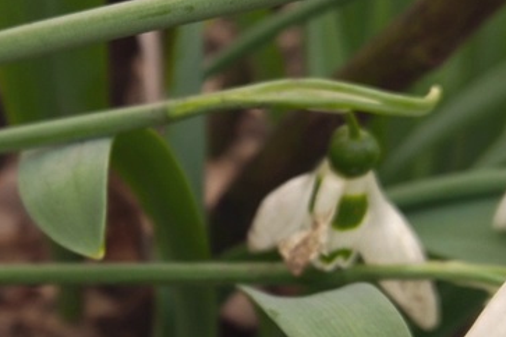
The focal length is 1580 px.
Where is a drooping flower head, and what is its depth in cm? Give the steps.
Location: (345, 223)
Edge pixels: (290, 180), (438, 312)
Span in the image = sqrt((438 - 290)^2 + (312 - 180)^2) = 198 px
Real span: about 2.0 cm
Distance = focal length * real span / span in the image = 1580 * 2.0 / 198 = 16.0 cm
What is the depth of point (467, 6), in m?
0.178
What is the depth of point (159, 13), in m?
0.141
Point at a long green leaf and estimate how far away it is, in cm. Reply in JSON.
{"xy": [174, 302], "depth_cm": 19.5}
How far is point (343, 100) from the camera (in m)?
0.153
